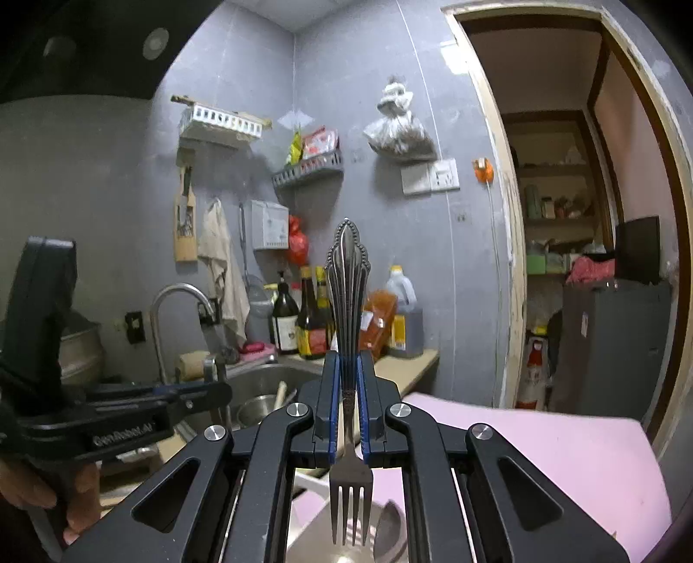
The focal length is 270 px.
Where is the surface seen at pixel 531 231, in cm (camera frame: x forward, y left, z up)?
(148.1, -129.6, 40.2)

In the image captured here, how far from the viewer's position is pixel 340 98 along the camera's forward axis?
0.812 meters

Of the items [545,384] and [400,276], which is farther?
[545,384]

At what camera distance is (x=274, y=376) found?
2.356ft

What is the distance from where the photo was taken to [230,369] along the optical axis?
66.7 cm

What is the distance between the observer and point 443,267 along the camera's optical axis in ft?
2.276

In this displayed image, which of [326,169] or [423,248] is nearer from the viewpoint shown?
[423,248]

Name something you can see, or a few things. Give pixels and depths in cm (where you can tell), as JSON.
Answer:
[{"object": "spoon", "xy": [387, 523]}, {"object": "steel tray", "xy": [312, 537]}, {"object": "metal fork", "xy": [348, 277], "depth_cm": 11.1}]

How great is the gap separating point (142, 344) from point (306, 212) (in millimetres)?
714

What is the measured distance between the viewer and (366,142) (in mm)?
779

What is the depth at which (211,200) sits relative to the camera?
2.307 ft

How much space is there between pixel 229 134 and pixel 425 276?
2.355ft

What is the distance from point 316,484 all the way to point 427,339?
644mm

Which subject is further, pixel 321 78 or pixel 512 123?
pixel 512 123

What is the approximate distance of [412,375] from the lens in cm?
58.2

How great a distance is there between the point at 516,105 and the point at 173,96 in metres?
2.077

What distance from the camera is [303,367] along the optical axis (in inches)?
27.26

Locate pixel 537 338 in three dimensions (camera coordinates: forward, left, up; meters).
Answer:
(1.356, -1.241, -0.316)
